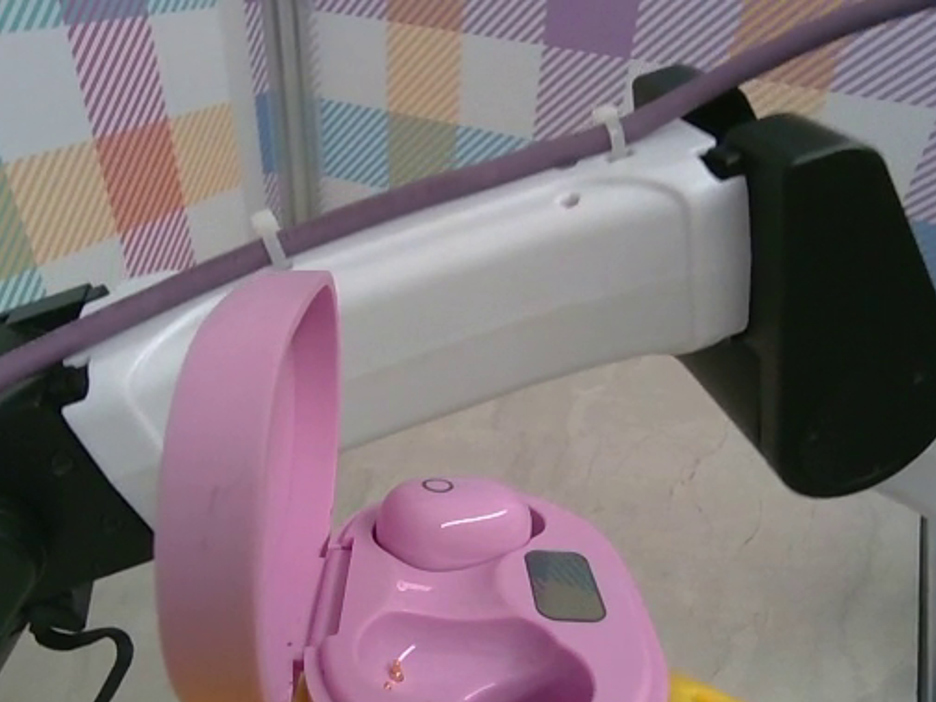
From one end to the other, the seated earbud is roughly 2 centimetres.
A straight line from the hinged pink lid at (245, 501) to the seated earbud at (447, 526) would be 4 centimetres long.
